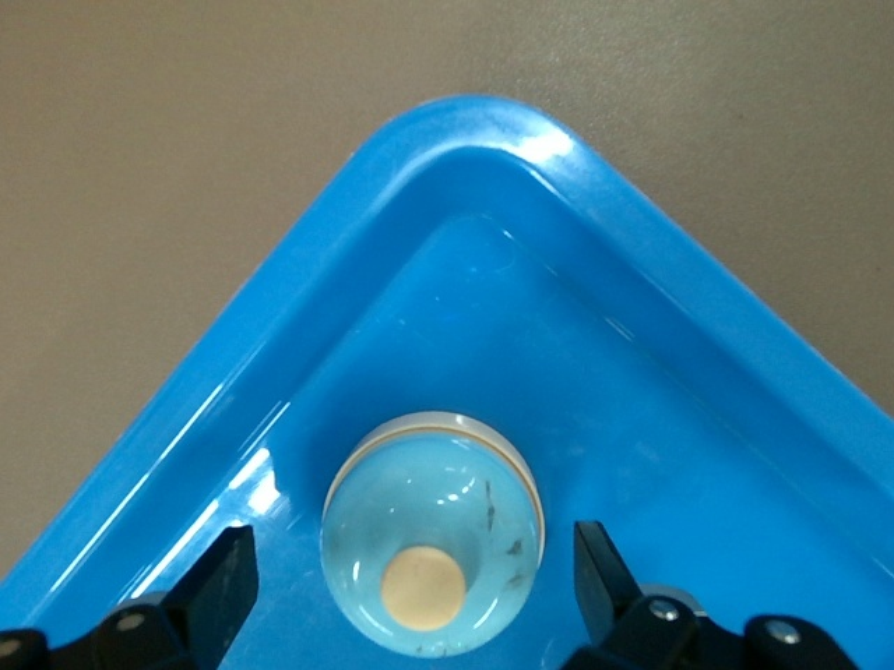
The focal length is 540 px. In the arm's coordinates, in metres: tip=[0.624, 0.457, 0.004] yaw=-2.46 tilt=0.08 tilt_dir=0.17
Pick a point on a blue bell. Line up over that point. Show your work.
Blue bell: at (433, 533)
Going straight down, the gripper lands at: (414, 533)
Offset right in the image ≈ 0.009 m
Offset up in the image ≈ 0.013 m
Image right, in the arm's axes = (cos(yaw), sin(yaw)) = (cos(-2.46), sin(-2.46)) = (-0.777, -0.630)
Image up, in the arm's axes = (-sin(yaw), cos(yaw)) = (0.630, -0.777)
Move = offset right × image right + offset up × image up = 0.009 × (-0.777, -0.630) + 0.013 × (0.630, -0.777) = (0.001, -0.016) m
New position = tip + move = (0.624, 0.457) + (0.001, -0.016) = (0.625, 0.441) m
Length of the move = √(0.001² + (-0.016)²) = 0.016 m
Lined up to begin with (within 0.02 m)? 0.016 < 0.02, so yes
